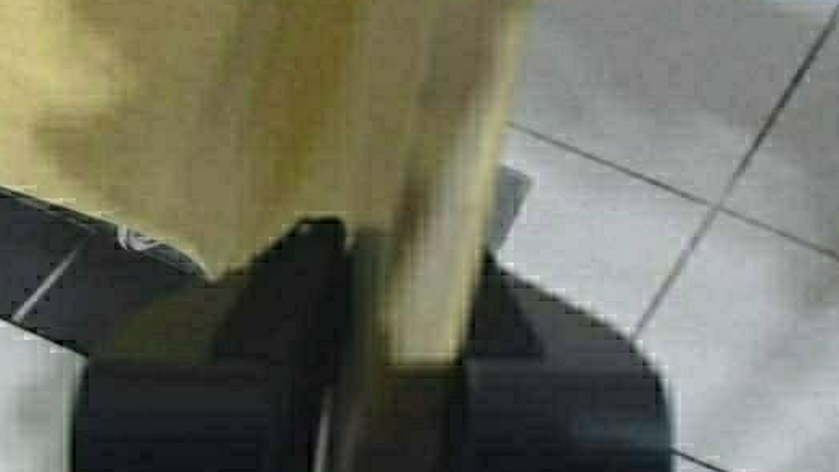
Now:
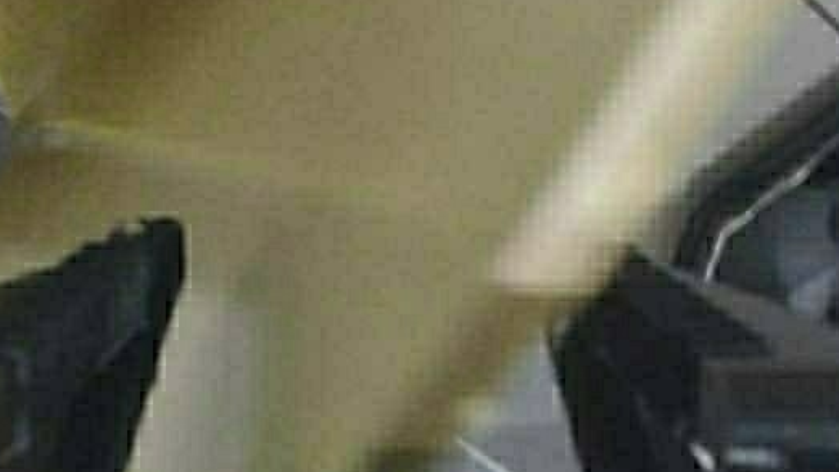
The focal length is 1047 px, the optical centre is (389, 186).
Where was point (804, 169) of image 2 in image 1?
out of view
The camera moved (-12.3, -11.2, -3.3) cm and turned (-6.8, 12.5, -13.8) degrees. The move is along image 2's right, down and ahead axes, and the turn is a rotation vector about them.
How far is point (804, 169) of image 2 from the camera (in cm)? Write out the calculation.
Same point in image 1: out of view, so can't triangulate
Depth ≈ 89.5 cm
